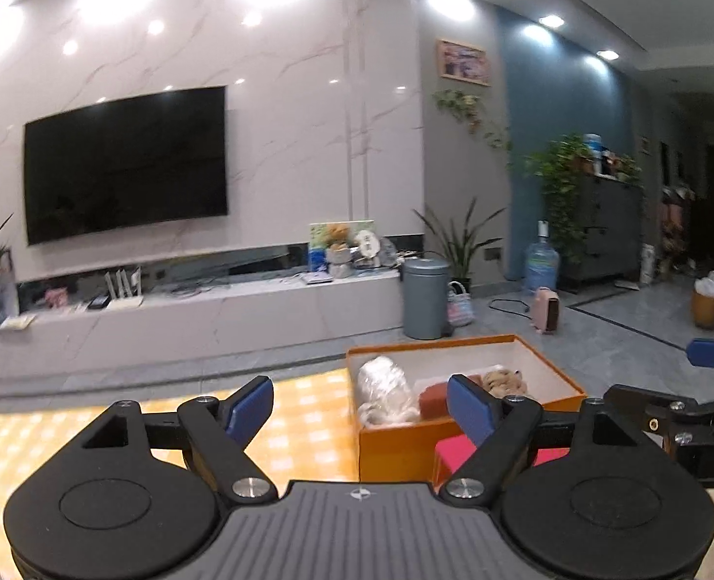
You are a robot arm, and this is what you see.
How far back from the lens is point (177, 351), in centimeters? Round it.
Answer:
163 cm.
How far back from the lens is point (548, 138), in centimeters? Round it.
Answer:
234 cm.
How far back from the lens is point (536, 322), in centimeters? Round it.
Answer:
183 cm.
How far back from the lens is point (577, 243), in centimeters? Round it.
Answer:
230 cm.
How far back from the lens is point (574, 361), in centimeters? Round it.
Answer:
143 cm.
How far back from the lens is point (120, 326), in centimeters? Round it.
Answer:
149 cm.
